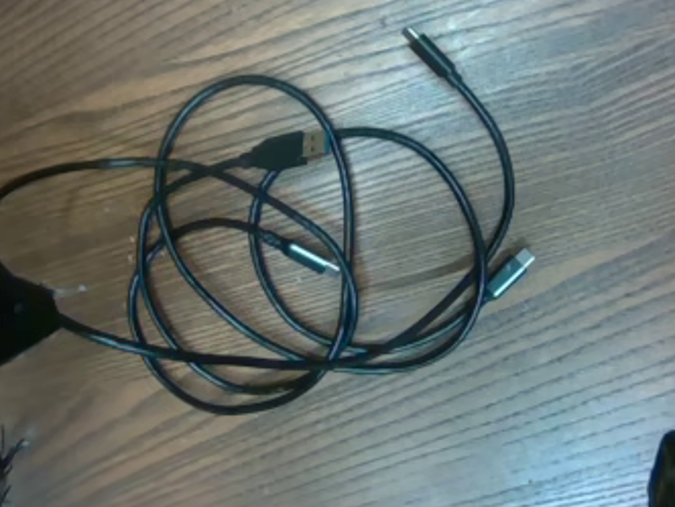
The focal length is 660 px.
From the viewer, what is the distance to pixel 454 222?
339 mm

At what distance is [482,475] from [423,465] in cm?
3.2

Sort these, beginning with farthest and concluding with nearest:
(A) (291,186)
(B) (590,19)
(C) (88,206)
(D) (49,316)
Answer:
(C) (88,206), (A) (291,186), (B) (590,19), (D) (49,316)

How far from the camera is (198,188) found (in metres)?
0.36

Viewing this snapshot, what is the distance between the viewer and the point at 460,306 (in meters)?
0.34

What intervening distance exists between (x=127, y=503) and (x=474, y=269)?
0.827 feet

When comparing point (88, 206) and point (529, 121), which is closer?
point (529, 121)

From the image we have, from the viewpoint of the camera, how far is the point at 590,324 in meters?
0.34

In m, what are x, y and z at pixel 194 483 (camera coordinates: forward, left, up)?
(0.393, 0.084, -0.134)

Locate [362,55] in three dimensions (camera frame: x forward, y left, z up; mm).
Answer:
(332, -13, 101)

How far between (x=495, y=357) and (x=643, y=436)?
0.08 meters

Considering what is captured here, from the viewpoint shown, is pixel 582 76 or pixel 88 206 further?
pixel 88 206

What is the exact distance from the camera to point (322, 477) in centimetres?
37.7

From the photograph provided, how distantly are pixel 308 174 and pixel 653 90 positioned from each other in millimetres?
174

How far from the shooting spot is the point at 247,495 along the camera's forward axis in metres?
0.39

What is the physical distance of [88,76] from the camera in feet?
1.18

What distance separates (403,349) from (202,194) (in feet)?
0.45

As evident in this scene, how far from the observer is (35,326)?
0.680ft

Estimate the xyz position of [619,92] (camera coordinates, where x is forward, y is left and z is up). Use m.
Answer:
(0.313, -0.136, 0.077)

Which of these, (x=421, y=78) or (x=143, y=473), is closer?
(x=421, y=78)

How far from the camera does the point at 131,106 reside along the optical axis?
1.178 feet

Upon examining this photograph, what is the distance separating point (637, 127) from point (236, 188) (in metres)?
0.20

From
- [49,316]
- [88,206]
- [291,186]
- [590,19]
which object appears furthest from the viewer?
[88,206]
